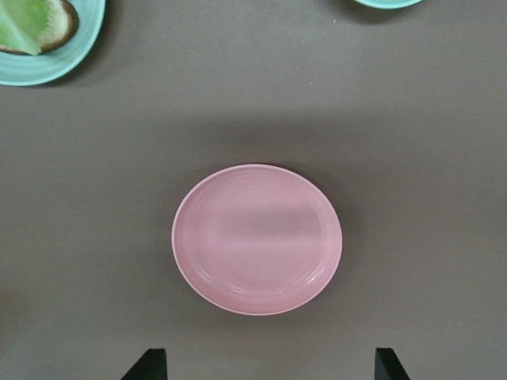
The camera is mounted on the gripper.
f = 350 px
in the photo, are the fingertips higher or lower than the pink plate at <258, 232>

Lower.

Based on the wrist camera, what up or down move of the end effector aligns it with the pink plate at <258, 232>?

2.7 centimetres up.

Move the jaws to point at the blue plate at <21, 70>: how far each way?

25.5 centimetres left, 19.3 centimetres up.

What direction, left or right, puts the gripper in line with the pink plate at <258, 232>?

Left.

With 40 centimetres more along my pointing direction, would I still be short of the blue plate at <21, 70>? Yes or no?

No.

